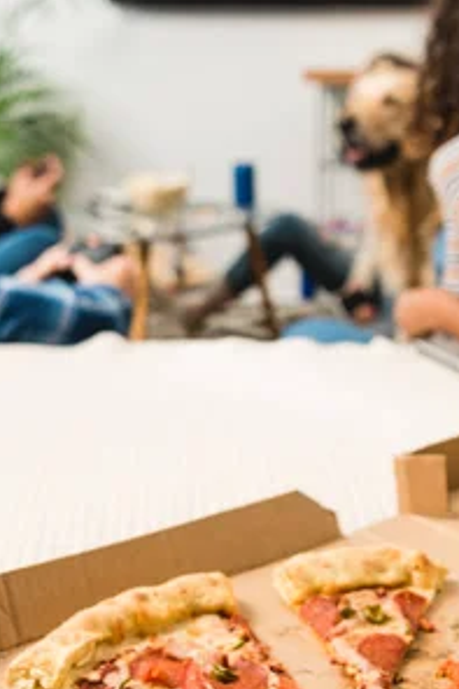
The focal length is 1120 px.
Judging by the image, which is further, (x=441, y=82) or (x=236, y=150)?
(x=236, y=150)

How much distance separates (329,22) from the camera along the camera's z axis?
413 centimetres

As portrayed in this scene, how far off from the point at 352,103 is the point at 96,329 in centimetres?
151

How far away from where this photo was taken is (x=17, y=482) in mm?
1023

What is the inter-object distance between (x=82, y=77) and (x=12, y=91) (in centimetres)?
27

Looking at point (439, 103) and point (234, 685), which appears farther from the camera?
point (439, 103)

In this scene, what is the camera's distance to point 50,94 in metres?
4.31

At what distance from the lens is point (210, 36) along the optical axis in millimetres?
4200

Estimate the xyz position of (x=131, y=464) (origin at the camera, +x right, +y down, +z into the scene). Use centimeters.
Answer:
(-9, 11, 107)

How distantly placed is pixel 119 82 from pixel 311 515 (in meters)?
3.66

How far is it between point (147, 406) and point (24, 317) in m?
0.48

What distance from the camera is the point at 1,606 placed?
708 millimetres

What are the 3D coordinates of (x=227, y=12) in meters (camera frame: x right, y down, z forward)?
(-0.01, -1.22, 4.17)

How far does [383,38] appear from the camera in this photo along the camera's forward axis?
4.12 m

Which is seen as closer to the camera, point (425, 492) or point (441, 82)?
point (425, 492)

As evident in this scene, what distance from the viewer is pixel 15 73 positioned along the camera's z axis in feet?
13.7

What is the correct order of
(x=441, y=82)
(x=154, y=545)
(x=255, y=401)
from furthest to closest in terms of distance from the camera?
(x=441, y=82) → (x=255, y=401) → (x=154, y=545)

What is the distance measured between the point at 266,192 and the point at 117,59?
2.44ft

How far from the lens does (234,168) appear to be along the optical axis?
398 cm

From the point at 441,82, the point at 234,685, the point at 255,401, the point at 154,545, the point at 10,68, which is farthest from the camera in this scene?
the point at 10,68

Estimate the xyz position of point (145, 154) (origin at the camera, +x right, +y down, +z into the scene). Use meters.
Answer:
(-0.32, -0.73, 4.36)

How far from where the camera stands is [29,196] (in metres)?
3.36

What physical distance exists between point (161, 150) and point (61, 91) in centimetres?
43
